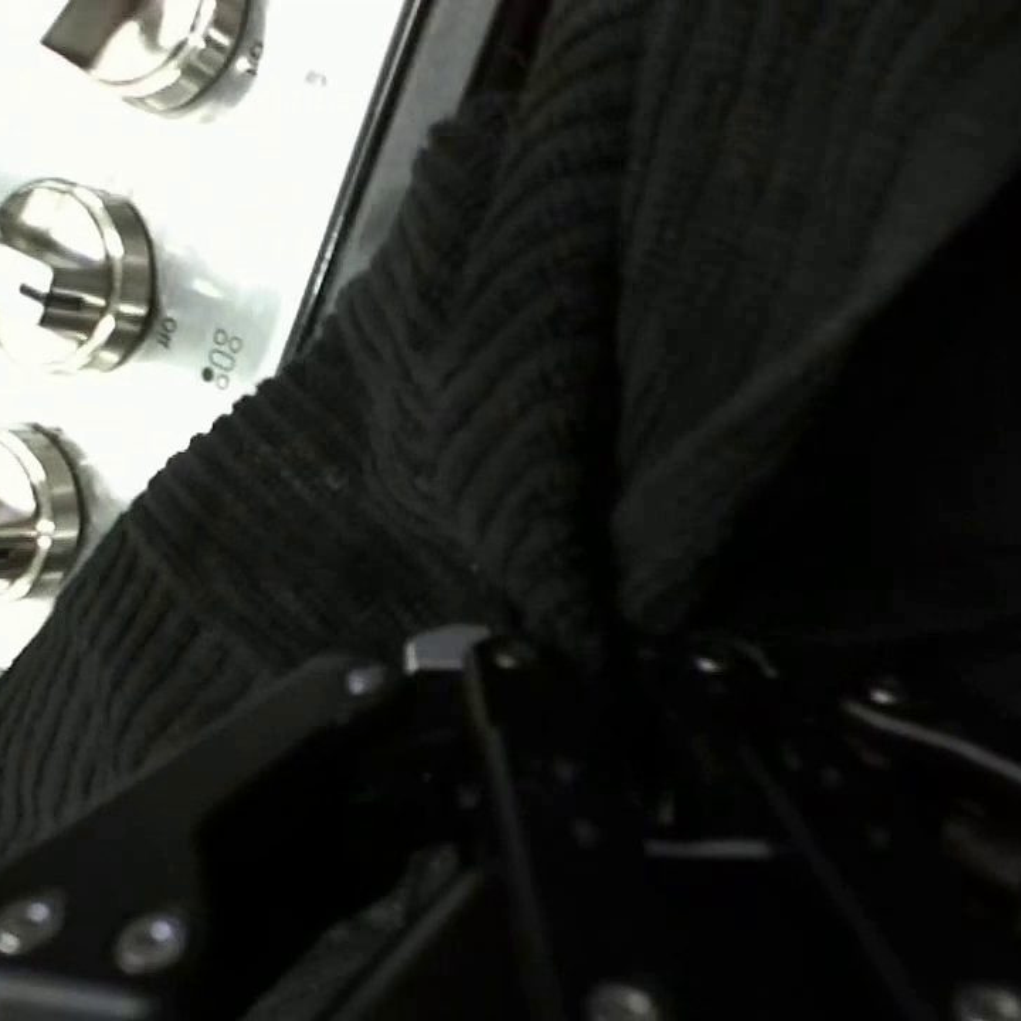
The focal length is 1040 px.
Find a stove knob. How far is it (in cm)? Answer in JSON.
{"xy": [153, 47], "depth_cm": 24.8}
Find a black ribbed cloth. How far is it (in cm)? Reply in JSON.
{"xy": [677, 217], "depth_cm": 14.8}
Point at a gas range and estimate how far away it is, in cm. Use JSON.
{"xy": [185, 132], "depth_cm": 26.6}
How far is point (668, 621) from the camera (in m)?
0.14
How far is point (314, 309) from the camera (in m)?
0.25
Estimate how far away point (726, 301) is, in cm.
14.6
